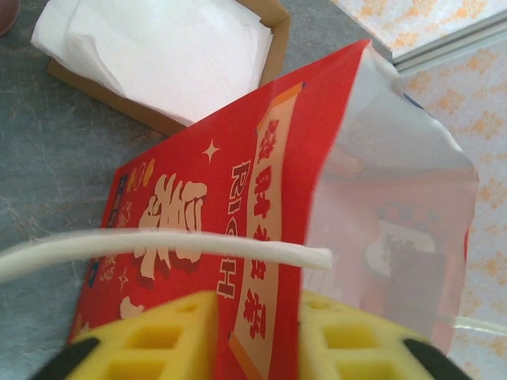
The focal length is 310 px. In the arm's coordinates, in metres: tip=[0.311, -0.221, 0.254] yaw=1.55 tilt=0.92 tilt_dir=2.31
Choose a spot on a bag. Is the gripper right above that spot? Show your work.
Bag: pixel (182, 222)
Spot straight below the gripper: (251, 305)
Gap right in the image ≈ 0.014 m (measured in the arm's xy plane; from this camera angle, the point appears left of the landing spot)
Gap up in the image ≈ 0.027 m
Image right, in the arm's axes = (cos(yaw), sin(yaw)) = (cos(1.55), sin(1.55)) = (0.021, 1.000)
Image up, in the arm's axes = (-sin(yaw), cos(yaw)) = (-1.000, 0.021)
Move = gap right · image right + gap up · image up = 0.014 · (0.021, 1.000) + 0.027 · (-1.000, 0.021) = (-0.027, 0.015) m
New position = tip + move = (0.311, -0.221) + (-0.027, 0.015) = (0.284, -0.206) m
Length of the move = √((-0.027)² + 0.015²) = 0.031 m
Lined up (within 0.02 m)? 0.031 ≥ 0.02, so no
